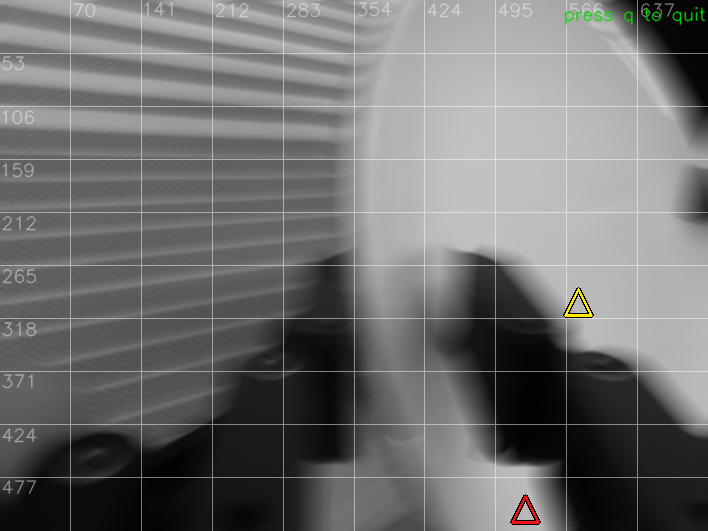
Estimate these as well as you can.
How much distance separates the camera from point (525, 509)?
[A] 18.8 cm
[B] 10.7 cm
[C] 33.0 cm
[B]
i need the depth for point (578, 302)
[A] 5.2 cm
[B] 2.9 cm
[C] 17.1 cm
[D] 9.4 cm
[C]
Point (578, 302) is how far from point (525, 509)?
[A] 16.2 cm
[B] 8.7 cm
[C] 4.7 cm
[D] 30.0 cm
[B]
